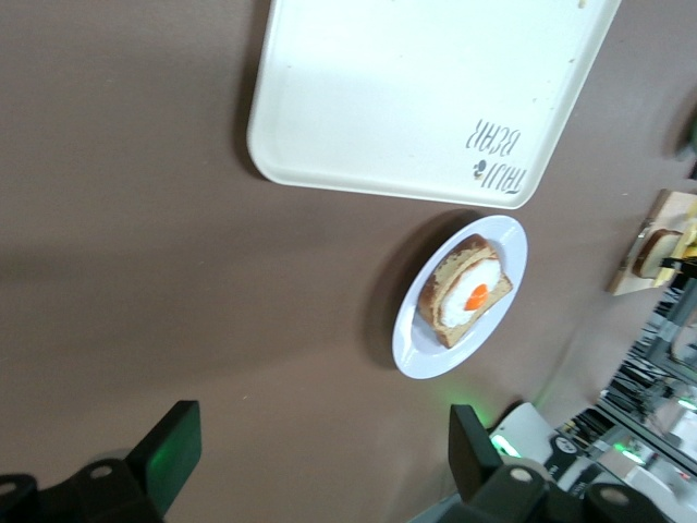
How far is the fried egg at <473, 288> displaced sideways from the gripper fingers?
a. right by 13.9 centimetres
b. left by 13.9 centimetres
a.
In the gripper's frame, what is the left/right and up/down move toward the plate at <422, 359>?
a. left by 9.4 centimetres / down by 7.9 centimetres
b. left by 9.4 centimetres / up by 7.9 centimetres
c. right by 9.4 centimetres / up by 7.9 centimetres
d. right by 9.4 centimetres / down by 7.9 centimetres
d.
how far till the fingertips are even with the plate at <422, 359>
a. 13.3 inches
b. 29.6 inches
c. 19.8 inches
a.
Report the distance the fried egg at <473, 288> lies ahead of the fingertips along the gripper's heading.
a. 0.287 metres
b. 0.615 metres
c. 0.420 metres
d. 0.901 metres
a.
